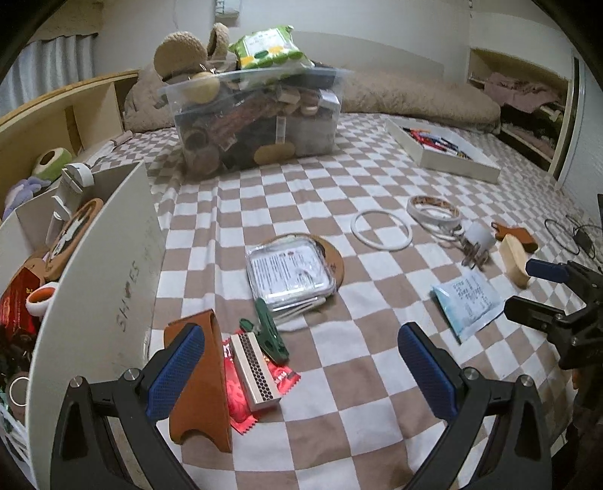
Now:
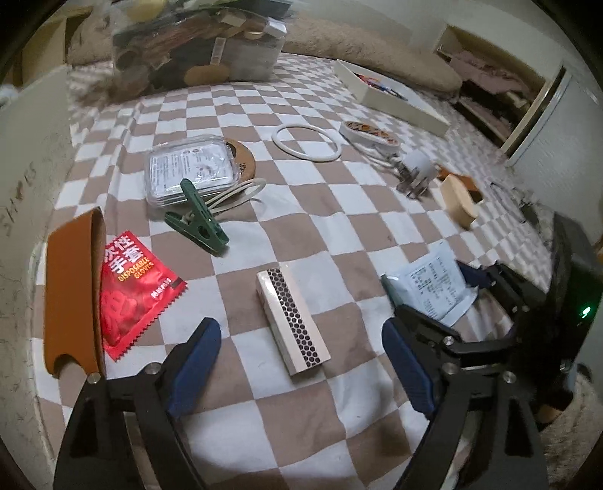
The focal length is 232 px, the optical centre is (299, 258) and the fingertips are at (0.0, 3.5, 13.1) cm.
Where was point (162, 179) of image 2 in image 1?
[267, 283]
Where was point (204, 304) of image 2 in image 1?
[314, 389]
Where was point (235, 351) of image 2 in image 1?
[341, 422]
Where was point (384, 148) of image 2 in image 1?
[448, 224]
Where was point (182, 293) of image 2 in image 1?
[297, 382]
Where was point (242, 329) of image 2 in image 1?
[347, 406]
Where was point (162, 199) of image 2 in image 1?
[271, 304]
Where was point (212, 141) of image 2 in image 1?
[303, 242]
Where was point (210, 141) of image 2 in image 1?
[300, 241]
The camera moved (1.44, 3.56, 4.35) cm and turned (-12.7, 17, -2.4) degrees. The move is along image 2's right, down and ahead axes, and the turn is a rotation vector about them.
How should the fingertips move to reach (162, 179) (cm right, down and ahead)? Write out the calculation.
In image 1: (267, 283)
Lens distortion: too large to triangulate
Depth ~ 14.4 cm
Right of the camera ~ -10.2 cm
Down from the camera ~ -5.9 cm
From the fingertips = (right, down, depth) - fingertips = (-10.2, -5.9, 14.4) - (0.0, 3.5, 13.1) = (-10.2, -9.4, 1.3) cm
Is that point where the fingertips would close? no
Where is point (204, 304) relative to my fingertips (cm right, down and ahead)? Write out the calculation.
In image 1: (314, 389)
Lens distortion: too large to triangulate
Depth ~ 12.1 cm
Right of the camera ~ -5.3 cm
Down from the camera ~ 2.6 cm
From the fingertips = (right, down, depth) - fingertips = (-5.3, 2.6, 12.1) - (0.0, 3.5, 13.1) = (-5.3, -0.9, -1.0) cm
Is that point where the fingertips would close? no
